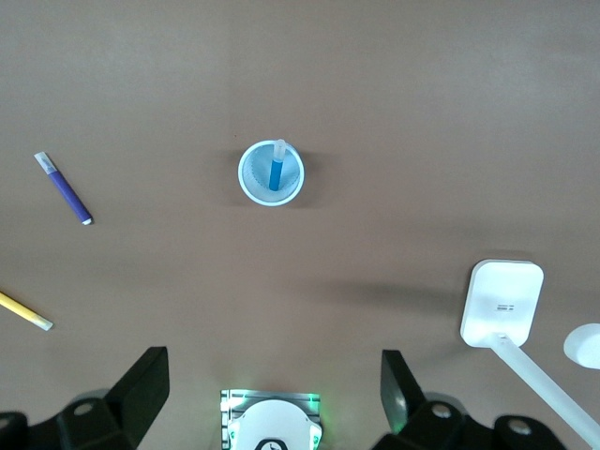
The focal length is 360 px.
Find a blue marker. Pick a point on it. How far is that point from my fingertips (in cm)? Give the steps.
Where the fingertips would meet: at (278, 358), depth ≈ 16.4 cm
Blue marker: at (42, 158), depth ≈ 58.5 cm
Ahead = object depth − fingertip depth = 58.5 − 16.4 = 42.1 cm
Right of the fingertips ≈ -41.2 cm
Down from the fingertips ≈ -17.0 cm
Distance = √(ahead² + right² + down²) = √(42.1² + (-41.2)² + (-17.0)²) = 61.3 cm
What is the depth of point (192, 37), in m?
0.539
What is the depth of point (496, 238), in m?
0.621
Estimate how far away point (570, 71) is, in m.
0.545
